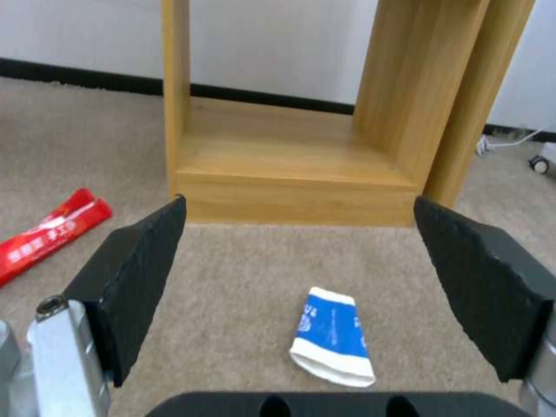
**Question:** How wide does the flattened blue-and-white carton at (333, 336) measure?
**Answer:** about 11.3 centimeters

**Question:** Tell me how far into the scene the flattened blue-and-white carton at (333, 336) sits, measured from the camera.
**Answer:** about 45.1 centimeters

